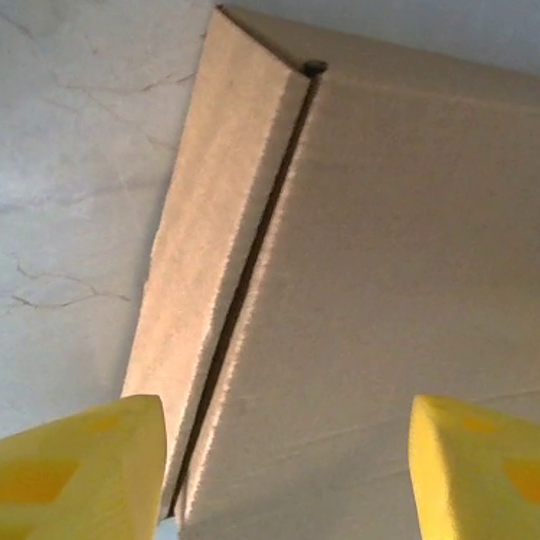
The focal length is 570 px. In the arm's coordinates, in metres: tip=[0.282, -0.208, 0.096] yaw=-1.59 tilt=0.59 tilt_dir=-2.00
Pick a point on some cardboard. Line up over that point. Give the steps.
Cardboard: pixel (399, 223)
Where the gripper would land: (125, 185)
Gap right in the image ≈ 0.055 m
Gap up in the image ≈ -0.007 m
Image right, in the arm's axes = (cos(yaw), sin(yaw)) = (cos(-1.59), sin(-1.59)) = (-0.019, -1.000)
Image up, in the arm's axes = (-sin(yaw), cos(yaw)) = (1.000, -0.019)
Move = gap right × image right + gap up × image up = 0.055 × (-0.019, -1.000) + (-0.007) × (1.000, -0.019) = (-0.008, -0.055) m
Goal = tip + move = (0.282, -0.208) + (-0.008, -0.055) = (0.274, -0.263) m
Length of the move = √((-0.008)² + (-0.055)²) = 0.056 m
Lined up before the move (within 0.02 m)? 0.056 ≥ 0.02, so no
